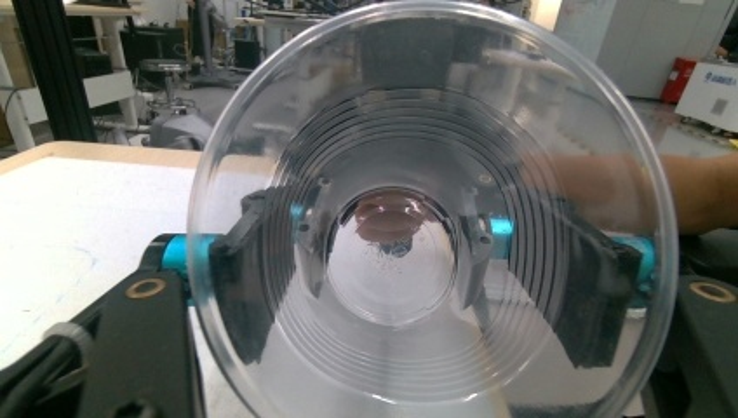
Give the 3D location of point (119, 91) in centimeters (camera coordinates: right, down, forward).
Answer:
(-150.3, -70.8, 225.3)

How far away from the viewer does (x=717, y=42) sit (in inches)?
162.06

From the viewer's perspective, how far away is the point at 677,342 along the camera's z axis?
0.204ft

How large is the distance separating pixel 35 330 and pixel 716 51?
589.4cm

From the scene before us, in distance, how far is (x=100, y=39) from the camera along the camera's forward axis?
2.384 m

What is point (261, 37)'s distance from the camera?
3685 mm

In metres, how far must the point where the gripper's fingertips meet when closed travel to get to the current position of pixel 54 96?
1.348

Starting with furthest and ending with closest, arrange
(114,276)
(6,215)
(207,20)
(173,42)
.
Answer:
(207,20), (173,42), (6,215), (114,276)

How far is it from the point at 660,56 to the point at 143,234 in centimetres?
565.3

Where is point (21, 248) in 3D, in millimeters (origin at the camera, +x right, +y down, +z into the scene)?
(-296, 33, 320)

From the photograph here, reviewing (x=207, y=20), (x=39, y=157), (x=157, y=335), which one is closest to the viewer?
(x=157, y=335)

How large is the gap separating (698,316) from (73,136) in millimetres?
1435

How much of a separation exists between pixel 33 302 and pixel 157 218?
131 mm

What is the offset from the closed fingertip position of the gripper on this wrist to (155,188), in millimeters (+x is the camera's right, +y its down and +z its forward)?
(-261, -31, 329)

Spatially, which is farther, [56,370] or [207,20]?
[207,20]

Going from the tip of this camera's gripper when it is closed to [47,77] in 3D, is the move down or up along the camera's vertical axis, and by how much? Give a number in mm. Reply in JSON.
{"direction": "up", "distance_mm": 372}

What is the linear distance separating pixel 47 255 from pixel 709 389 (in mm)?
411

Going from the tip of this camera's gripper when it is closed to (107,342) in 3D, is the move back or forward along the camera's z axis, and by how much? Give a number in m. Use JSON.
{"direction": "back", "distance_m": 0.057}

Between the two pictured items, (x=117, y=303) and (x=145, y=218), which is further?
(x=145, y=218)

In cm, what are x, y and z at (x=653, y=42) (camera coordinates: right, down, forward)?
(327.4, -191.7, 431.4)

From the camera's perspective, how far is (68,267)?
0.304 meters

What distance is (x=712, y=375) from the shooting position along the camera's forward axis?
5.2 centimetres

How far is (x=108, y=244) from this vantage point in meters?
0.335

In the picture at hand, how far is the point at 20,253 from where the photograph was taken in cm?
31.3

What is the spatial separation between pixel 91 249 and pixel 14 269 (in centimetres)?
5.0

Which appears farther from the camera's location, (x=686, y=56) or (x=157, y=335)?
(x=686, y=56)

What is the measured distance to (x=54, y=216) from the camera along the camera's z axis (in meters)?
0.368
